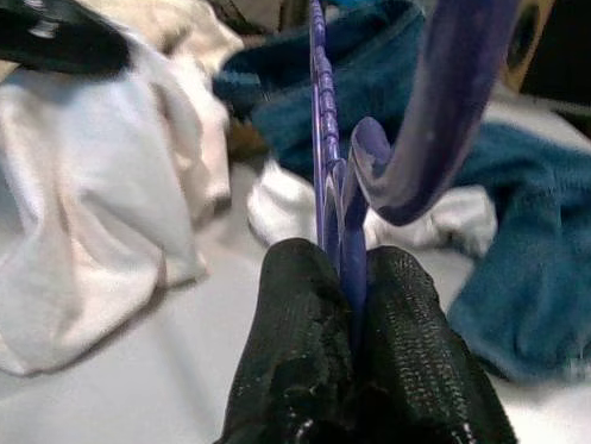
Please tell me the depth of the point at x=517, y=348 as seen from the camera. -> 24.1 cm
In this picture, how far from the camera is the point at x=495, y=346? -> 24.0 cm
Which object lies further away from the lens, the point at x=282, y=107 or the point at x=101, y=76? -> the point at x=282, y=107
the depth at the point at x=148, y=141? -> 22.7 cm
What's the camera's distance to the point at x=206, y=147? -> 31.5 cm
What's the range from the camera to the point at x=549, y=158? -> 38.1 cm
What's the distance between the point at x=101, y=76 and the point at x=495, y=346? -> 22.9 cm
